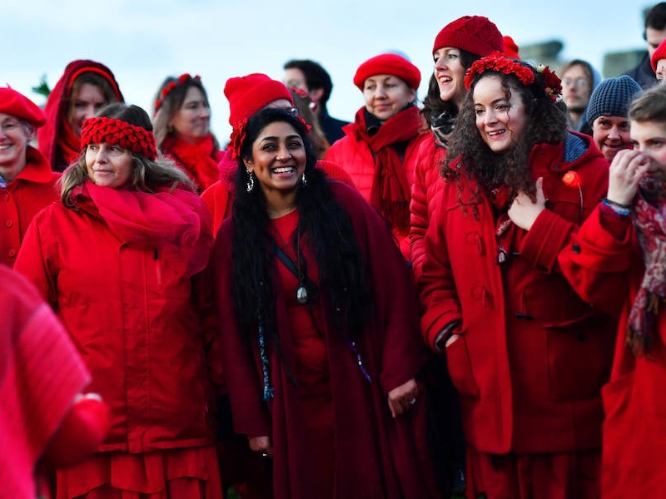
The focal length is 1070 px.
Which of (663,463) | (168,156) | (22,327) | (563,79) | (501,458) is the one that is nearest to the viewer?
(22,327)

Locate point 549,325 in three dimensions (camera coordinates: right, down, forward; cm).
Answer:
(99, 35, 484)

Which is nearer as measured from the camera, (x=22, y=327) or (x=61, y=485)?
(x=22, y=327)

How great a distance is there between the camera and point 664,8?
317 inches

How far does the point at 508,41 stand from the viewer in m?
6.98

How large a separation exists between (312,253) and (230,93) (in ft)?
5.19

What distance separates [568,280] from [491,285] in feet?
1.25

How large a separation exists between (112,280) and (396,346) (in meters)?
1.45

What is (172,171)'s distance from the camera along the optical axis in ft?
19.0

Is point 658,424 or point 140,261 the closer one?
point 658,424

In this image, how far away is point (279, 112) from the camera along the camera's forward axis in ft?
18.7

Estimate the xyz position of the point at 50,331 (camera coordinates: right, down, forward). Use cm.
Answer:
(-81, 24, 308)

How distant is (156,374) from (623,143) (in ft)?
9.19

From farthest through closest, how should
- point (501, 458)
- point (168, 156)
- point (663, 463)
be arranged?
1. point (168, 156)
2. point (501, 458)
3. point (663, 463)

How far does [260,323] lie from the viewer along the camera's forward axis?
17.6ft

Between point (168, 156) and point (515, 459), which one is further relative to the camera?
point (168, 156)

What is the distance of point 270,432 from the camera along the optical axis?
543 centimetres

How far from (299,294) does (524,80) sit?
1518mm

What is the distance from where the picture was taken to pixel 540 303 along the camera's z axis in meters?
4.87

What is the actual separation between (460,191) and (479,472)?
4.43 ft

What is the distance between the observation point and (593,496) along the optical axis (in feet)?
15.9

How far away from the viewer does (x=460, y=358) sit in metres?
5.06

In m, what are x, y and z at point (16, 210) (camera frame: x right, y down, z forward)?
(-1.83, -0.22, 6.17)
